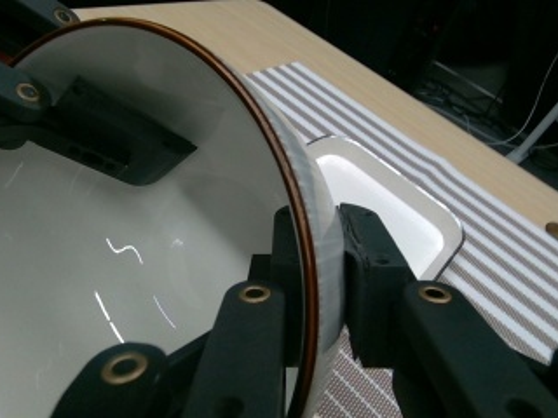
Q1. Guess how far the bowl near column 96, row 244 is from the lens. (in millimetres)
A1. 154 millimetres

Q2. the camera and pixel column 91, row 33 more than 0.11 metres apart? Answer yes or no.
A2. no

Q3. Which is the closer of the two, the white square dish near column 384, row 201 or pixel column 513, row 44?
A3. the white square dish near column 384, row 201

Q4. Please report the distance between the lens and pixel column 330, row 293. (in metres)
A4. 0.073 metres

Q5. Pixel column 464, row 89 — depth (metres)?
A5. 2.092 metres

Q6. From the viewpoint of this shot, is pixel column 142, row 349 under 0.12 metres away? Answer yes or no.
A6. yes

